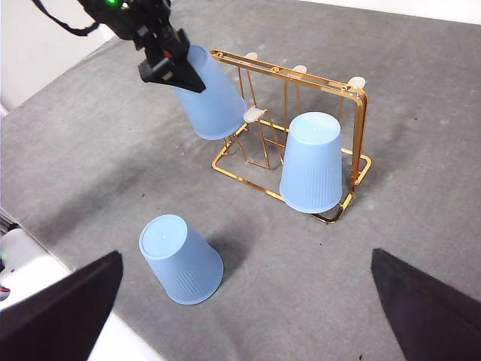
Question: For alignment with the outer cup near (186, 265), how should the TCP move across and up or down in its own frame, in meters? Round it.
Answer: Aligning the claw with the outer cup near (186, 265) in the end effector's frame takes 0.07 meters to the left and 0.15 meters down.

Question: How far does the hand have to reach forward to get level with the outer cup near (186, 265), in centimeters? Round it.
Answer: Around 21 centimeters forward.

